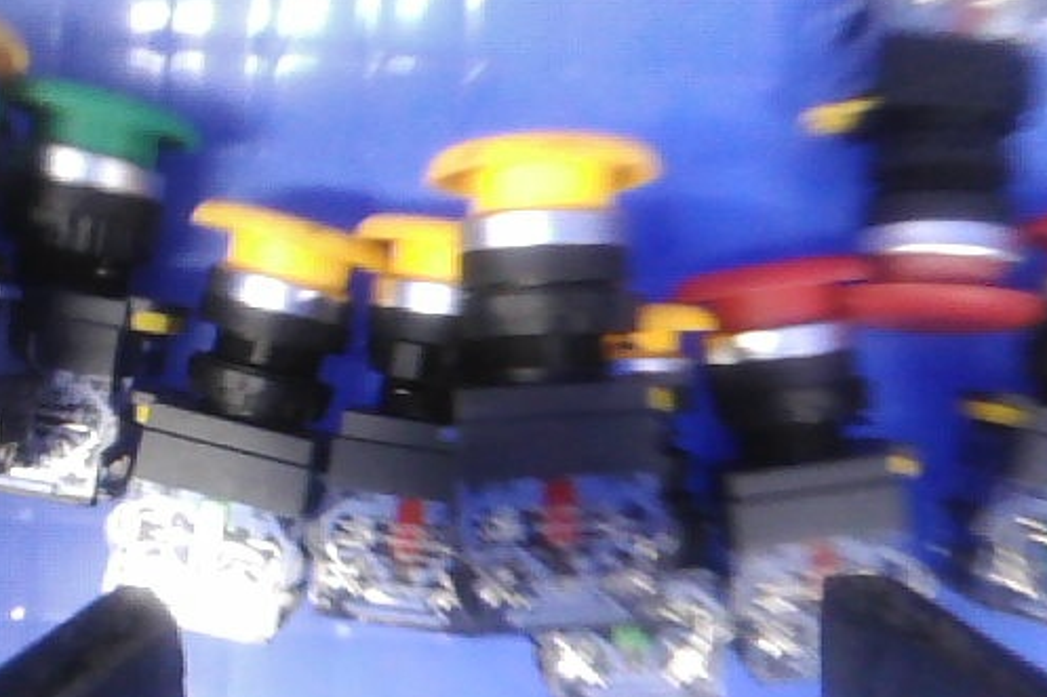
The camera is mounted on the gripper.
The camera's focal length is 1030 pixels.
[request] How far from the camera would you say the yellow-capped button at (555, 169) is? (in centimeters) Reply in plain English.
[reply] The range from the camera to the yellow-capped button at (555, 169) is 16.4 centimeters.
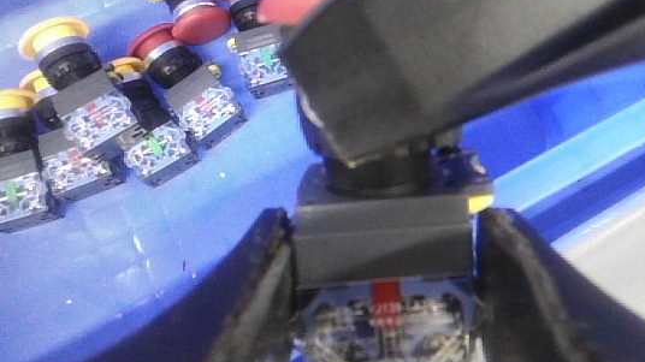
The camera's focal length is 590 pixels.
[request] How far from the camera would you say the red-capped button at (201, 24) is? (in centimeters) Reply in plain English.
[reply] The range from the camera to the red-capped button at (201, 24) is 37.8 centimeters.
